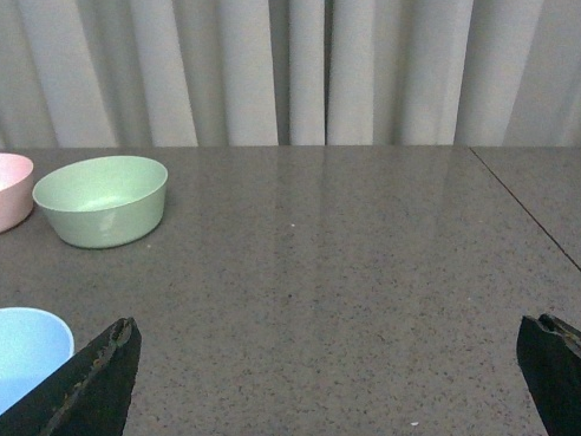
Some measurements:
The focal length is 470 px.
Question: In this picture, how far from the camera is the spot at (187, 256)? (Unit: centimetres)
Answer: ~40.1cm.

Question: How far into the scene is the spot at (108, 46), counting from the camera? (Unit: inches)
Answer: ~23.7in.

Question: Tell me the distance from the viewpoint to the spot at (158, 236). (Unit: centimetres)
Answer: ~43.0cm.

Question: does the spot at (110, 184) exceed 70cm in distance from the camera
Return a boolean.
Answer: False

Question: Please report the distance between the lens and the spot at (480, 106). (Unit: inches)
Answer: ~24.6in.

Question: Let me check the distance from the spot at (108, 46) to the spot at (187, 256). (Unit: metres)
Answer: ~0.357m.

